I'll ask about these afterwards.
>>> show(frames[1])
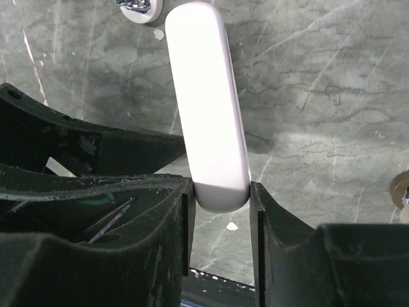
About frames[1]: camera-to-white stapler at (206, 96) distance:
13.4cm
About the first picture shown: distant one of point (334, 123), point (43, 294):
point (334, 123)
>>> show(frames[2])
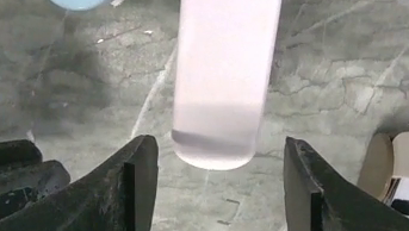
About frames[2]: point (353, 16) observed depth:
18.1cm
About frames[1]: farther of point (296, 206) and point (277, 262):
point (296, 206)
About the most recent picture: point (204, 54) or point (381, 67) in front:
point (204, 54)
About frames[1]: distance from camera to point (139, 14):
17.2cm
